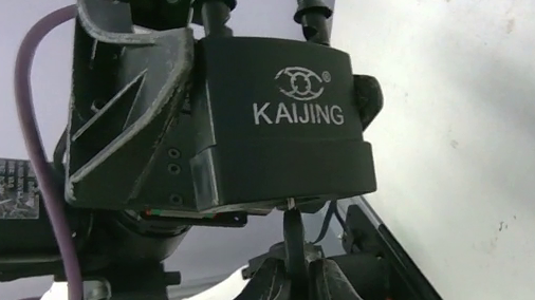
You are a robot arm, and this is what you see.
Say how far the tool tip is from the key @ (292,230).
1.8 centimeters
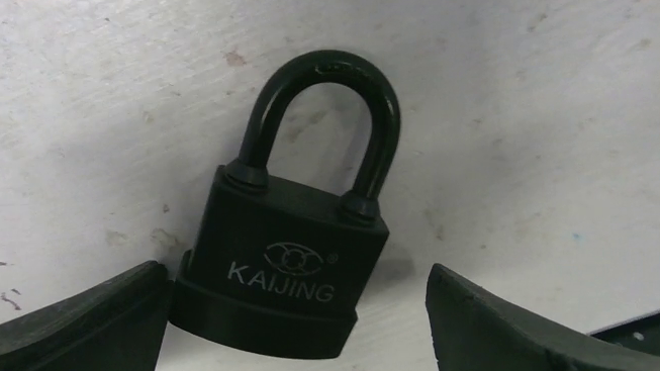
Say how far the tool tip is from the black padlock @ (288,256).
2.8 centimeters
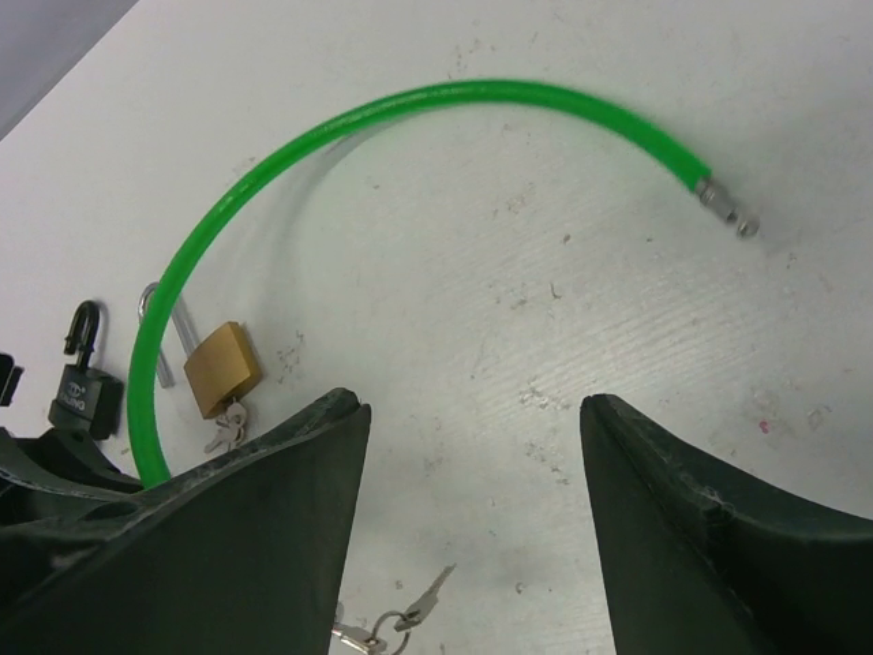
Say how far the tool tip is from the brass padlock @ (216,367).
31.5 centimeters
